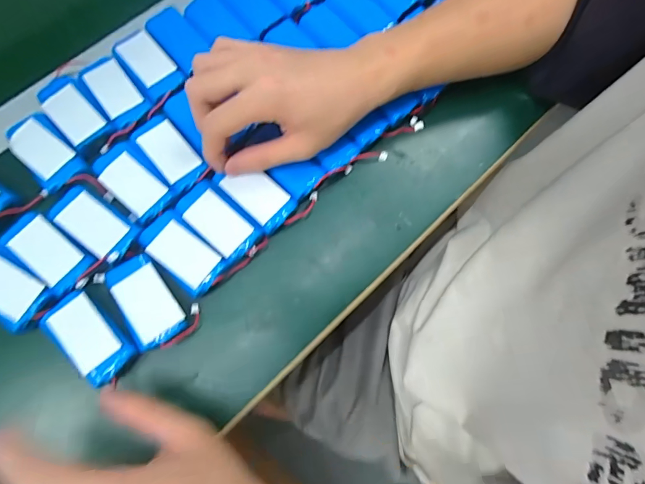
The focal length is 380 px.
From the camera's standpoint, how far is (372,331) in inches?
18.24

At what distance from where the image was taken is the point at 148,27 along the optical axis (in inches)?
13.87

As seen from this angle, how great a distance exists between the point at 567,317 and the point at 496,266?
3.55 inches

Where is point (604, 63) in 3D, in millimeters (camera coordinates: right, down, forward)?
(213, -135, 290)

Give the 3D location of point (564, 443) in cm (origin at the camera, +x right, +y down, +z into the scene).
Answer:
(15.2, 12.7, 24.1)

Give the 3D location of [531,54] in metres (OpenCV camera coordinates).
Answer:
(0.178, -0.159, 0.326)

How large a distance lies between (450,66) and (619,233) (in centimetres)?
17.4

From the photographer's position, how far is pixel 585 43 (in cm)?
29.8

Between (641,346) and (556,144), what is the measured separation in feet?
0.65

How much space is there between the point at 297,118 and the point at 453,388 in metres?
0.29

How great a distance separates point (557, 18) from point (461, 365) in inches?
12.06

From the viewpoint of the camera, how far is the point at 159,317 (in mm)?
382

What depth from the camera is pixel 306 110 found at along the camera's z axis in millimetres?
274

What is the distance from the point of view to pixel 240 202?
12.12 inches

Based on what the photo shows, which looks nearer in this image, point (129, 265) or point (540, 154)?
point (129, 265)

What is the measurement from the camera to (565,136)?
32.9 cm

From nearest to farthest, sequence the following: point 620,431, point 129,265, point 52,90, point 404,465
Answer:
1. point 620,431
2. point 129,265
3. point 52,90
4. point 404,465

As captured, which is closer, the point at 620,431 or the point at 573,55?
the point at 620,431

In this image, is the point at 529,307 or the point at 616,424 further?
the point at 529,307

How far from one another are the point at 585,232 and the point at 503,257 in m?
0.08

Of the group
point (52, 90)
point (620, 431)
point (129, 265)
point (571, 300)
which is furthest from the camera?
point (52, 90)

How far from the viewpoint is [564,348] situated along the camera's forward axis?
0.859 ft

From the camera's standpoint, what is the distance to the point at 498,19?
298 millimetres
